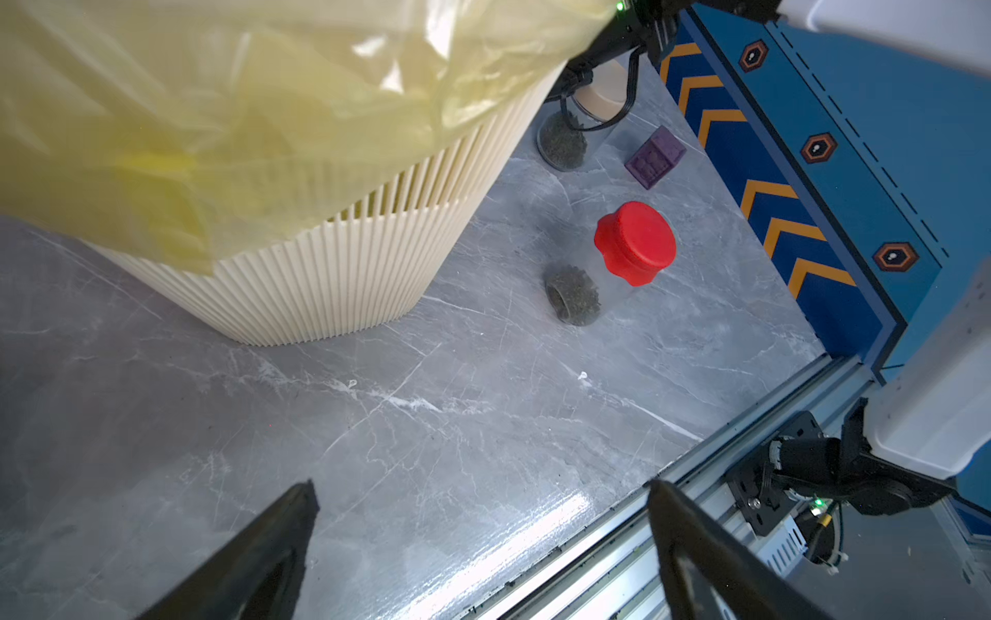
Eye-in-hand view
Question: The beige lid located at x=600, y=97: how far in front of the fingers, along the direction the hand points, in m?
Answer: About 0.393 metres.

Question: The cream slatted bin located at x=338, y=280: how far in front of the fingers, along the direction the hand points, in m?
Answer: About 0.120 metres.

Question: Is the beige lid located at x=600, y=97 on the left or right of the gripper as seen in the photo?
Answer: Confirmed: right.

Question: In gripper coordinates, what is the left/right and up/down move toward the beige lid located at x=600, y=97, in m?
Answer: The gripper should go 0.133 metres right and 0.106 metres up.

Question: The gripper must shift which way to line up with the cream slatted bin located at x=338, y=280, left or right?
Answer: Left for the cream slatted bin located at x=338, y=280.

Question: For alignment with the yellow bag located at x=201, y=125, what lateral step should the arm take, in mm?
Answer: Approximately 49 millimetres left.

